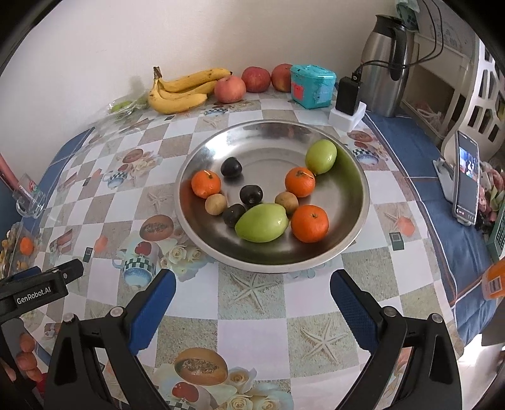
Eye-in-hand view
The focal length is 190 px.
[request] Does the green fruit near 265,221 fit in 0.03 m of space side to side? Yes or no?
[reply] No
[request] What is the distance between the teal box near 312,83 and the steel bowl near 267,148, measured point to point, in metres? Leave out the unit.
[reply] 0.181
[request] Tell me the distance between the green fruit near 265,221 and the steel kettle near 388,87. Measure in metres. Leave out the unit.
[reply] 0.447
